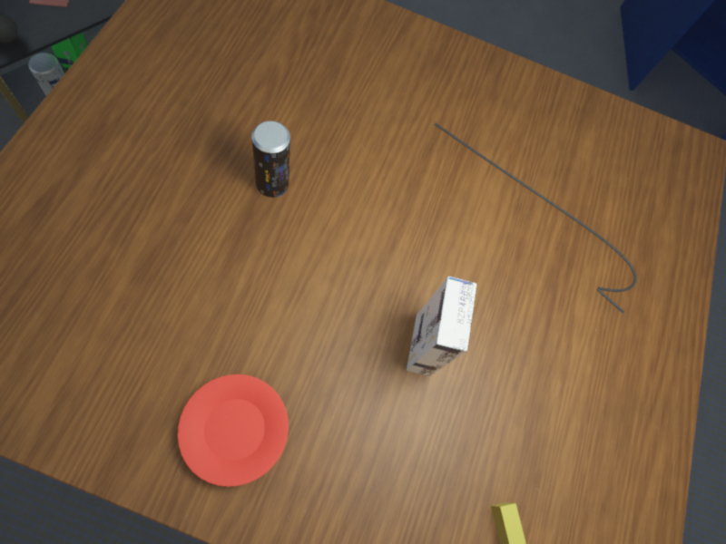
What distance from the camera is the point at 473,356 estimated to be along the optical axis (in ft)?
2.62

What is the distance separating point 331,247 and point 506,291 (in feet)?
0.95

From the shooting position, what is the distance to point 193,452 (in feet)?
2.24

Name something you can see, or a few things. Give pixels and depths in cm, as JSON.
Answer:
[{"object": "box", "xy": [442, 327], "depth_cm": 62.9}, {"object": "can", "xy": [271, 158], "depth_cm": 73.9}, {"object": "plate", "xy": [232, 430], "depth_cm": 70.7}]

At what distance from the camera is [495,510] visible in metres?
0.71

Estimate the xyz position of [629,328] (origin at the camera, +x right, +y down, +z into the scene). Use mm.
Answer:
(430, 92, 853)

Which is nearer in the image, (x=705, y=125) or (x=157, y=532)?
(x=157, y=532)

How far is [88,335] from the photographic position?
72.9 cm

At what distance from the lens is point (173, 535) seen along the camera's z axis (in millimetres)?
1183

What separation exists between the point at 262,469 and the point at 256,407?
0.266ft

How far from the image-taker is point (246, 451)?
0.70 metres

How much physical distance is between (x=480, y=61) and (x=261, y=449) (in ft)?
2.63

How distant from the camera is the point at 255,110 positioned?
2.962ft

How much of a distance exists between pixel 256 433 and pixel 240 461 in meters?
0.04

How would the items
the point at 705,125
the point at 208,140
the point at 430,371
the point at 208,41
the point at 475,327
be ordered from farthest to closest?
the point at 705,125
the point at 208,41
the point at 208,140
the point at 475,327
the point at 430,371

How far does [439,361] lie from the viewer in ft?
2.26

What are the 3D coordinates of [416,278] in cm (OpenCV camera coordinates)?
(8.4, 1.1, 83.1)

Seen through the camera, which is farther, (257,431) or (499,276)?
(499,276)
